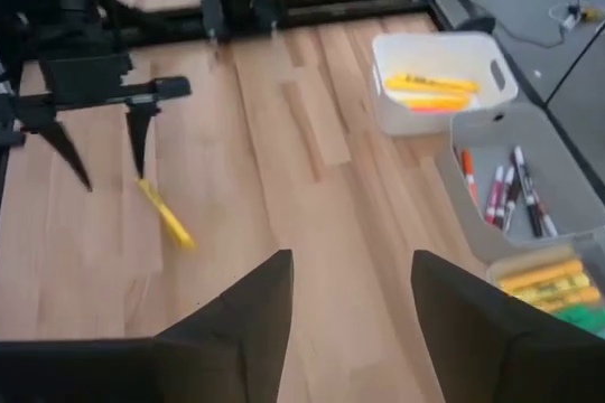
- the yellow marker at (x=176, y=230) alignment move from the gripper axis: 7.6 in to the left / 5.3 in down
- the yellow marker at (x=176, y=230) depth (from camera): 17.8 in
